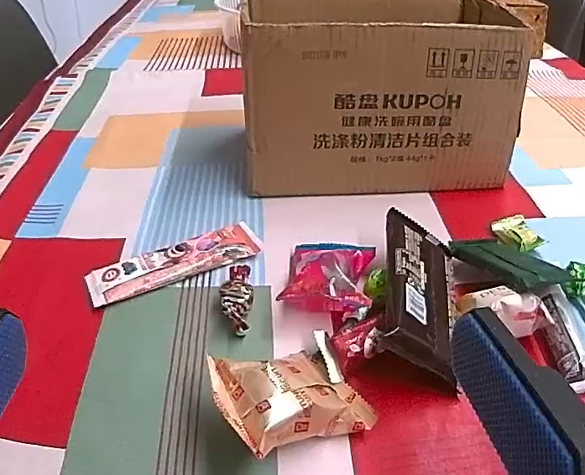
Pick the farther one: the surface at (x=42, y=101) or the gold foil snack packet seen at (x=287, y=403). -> surface at (x=42, y=101)
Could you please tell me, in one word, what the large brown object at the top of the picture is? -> Box
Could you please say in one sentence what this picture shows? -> Assorted wrapped sweets and snacks are scattered on a colourful tablecloth in front of an open cardboard box, with dark blue gripper fingers at the lower edges.
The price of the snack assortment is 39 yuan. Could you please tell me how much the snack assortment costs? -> 39 yuan
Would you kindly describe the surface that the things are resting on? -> They are on a table covered with a colourful patchwork-patterned cloth.
